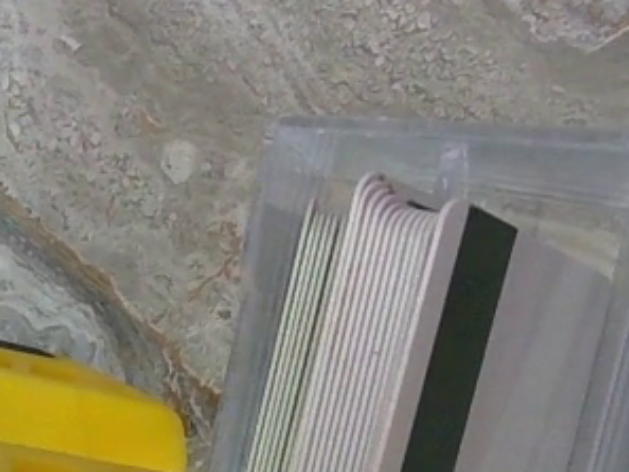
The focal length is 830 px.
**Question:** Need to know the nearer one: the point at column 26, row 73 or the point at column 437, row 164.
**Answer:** The closer one is the point at column 437, row 164.

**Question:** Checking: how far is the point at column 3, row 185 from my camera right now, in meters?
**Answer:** About 0.231 m.

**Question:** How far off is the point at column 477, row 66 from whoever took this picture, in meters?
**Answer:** Somewhere near 0.165 m.

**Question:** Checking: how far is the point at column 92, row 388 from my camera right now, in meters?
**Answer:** 0.164 m or so.

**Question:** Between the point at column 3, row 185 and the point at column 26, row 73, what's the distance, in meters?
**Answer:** roughly 0.032 m

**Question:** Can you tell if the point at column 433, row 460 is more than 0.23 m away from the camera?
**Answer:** No.

